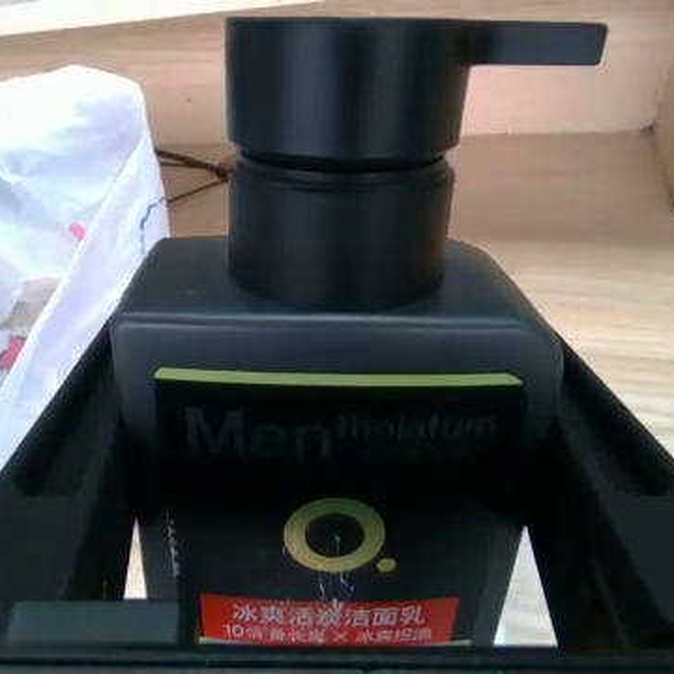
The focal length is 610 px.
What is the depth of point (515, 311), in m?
0.08
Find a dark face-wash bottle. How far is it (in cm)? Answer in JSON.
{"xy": [341, 364], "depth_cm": 8.1}
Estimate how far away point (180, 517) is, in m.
0.09
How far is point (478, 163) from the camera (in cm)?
47.1
